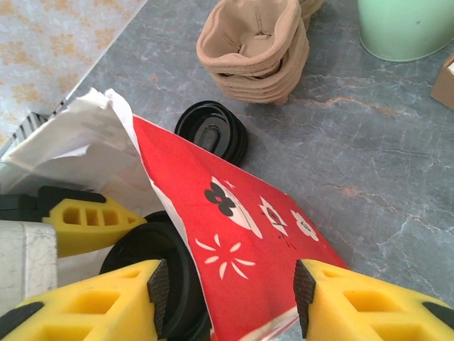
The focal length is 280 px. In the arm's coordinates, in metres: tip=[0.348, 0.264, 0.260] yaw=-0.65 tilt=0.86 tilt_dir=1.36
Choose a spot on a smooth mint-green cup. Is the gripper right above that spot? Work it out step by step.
Smooth mint-green cup: pixel (399, 30)
Going straight down, the gripper lands at: (328, 259)
Error right in the picture ≈ 0.099 m
Error up in the picture ≈ 0.218 m
Picture right, in the arm's axes = (cos(yaw), sin(yaw)) = (cos(-0.65), sin(-0.65)) = (0.796, -0.605)
Picture up, in the arm's axes = (-sin(yaw), cos(yaw)) = (0.605, 0.796)
Move = error right · picture right + error up · picture up = 0.099 · (0.796, -0.605) + 0.218 · (0.605, 0.796) = (0.211, 0.114) m
New position = tip + move = (0.348, 0.264) + (0.211, 0.114) = (0.559, 0.378) m
Length of the move = √(0.211² + 0.114²) = 0.240 m
Lined up (within 0.02 m)? 0.240 ≥ 0.02, so no
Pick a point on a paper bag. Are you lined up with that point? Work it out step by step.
Paper bag: pixel (68, 154)
Going straight down, the gripper lands at: (328, 259)
Error right in the picture ≈ -0.093 m
Error up in the picture ≈ 0.056 m
Picture right, in the arm's axes = (cos(yaw), sin(yaw)) = (cos(-0.65), sin(-0.65)) = (0.796, -0.605)
Picture up, in the arm's axes = (-sin(yaw), cos(yaw)) = (0.605, 0.796)
Move = error right · picture right + error up · picture up = -0.093 · (0.796, -0.605) + 0.056 · (0.605, 0.796) = (-0.040, 0.101) m
New position = tip + move = (0.348, 0.264) + (-0.040, 0.101) = (0.308, 0.365) m
Length of the move = √((-0.040)² + 0.101²) = 0.109 m
Lined up (within 0.02 m)? 0.109 ≥ 0.02, so no
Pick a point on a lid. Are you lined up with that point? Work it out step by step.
Lid: pixel (207, 124)
Going straight down, the gripper lands at: (328, 259)
Error right in the picture ≈ -0.127 m
Error up in the picture ≈ 0.167 m
Picture right, in the arm's axes = (cos(yaw), sin(yaw)) = (cos(-0.65), sin(-0.65)) = (0.796, -0.605)
Picture up, in the arm's axes = (-sin(yaw), cos(yaw)) = (0.605, 0.796)
Move = error right · picture right + error up · picture up = -0.127 · (0.796, -0.605) + 0.167 · (0.605, 0.796) = (0.000, 0.210) m
New position = tip + move = (0.348, 0.264) + (0.000, 0.210) = (0.348, 0.474) m
Length of the move = √(0.000² + 0.210²) = 0.210 m
Lined up (within 0.02 m)? 0.210 ≥ 0.02, so no
